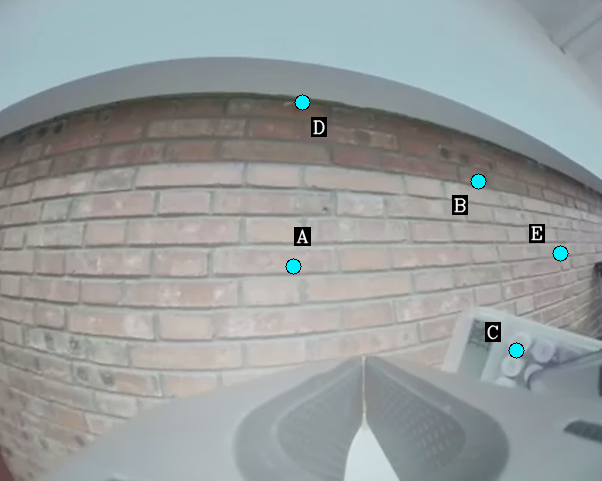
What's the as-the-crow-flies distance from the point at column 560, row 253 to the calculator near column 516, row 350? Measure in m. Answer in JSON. {"value_m": 0.89}
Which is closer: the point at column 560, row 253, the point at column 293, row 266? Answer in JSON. {"value": "point at column 293, row 266"}
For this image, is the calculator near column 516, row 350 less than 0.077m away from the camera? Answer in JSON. {"value": false}
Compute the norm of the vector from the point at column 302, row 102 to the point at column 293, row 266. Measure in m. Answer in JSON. {"value_m": 0.37}
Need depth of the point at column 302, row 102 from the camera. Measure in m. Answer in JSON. {"value_m": 0.49}
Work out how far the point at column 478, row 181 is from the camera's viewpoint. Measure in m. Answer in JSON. {"value_m": 0.50}
